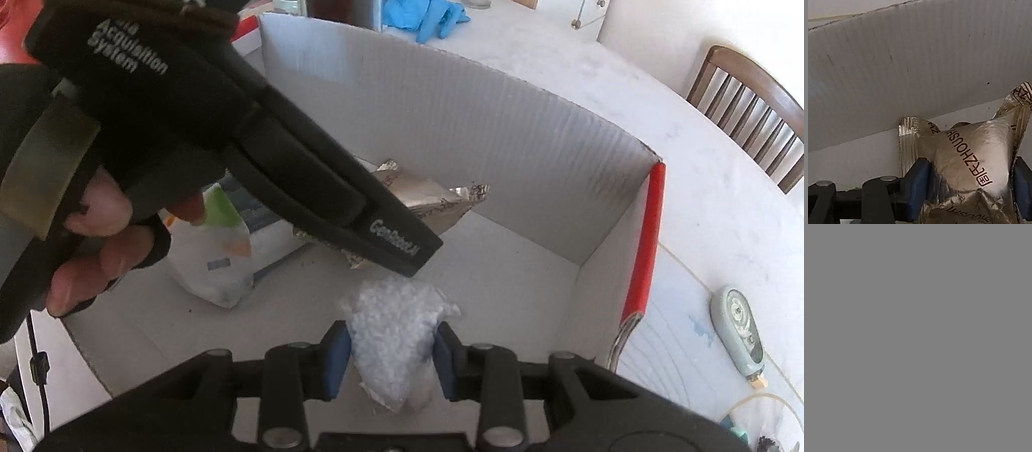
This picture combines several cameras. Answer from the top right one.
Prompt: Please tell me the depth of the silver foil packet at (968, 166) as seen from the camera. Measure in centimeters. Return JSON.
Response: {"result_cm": 13.1}

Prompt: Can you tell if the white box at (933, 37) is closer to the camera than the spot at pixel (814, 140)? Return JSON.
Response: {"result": true}

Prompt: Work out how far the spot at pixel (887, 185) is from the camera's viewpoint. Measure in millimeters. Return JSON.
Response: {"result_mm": 99}

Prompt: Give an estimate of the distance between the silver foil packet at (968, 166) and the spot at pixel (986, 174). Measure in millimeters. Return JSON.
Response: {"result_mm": 9}

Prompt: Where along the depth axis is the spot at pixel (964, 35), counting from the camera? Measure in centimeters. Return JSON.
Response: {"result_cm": 14.5}

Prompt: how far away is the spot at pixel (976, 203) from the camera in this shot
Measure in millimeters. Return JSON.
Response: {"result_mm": 125}

